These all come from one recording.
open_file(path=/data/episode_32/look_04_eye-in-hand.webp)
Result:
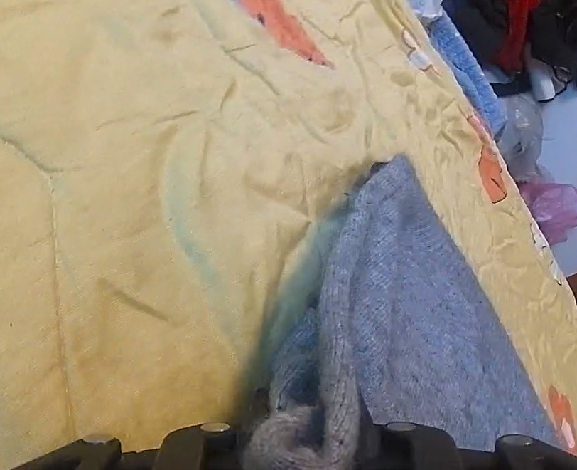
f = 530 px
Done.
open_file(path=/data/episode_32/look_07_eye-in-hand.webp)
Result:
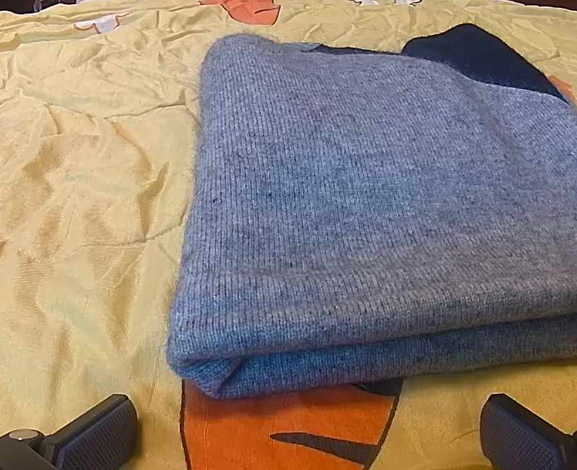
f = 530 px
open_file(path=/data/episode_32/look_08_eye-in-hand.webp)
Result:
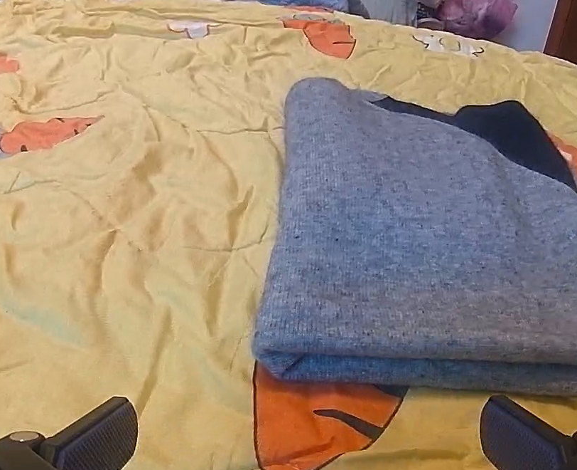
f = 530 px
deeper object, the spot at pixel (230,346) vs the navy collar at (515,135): The navy collar at (515,135).
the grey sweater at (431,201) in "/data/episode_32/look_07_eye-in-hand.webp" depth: 19.3 centimetres.
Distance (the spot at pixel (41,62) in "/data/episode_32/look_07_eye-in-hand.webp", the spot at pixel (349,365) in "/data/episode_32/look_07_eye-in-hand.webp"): 40.8 centimetres.
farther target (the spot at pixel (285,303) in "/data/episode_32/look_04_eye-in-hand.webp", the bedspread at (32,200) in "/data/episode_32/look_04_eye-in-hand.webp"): The spot at pixel (285,303) in "/data/episode_32/look_04_eye-in-hand.webp".
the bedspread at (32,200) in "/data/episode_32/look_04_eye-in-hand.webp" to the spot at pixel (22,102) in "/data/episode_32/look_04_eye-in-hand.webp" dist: 3.2 centimetres.
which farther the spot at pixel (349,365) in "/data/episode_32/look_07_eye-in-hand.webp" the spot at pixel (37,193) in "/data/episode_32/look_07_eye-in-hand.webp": The spot at pixel (37,193) in "/data/episode_32/look_07_eye-in-hand.webp".
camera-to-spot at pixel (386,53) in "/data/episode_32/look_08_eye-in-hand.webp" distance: 59.4 centimetres.
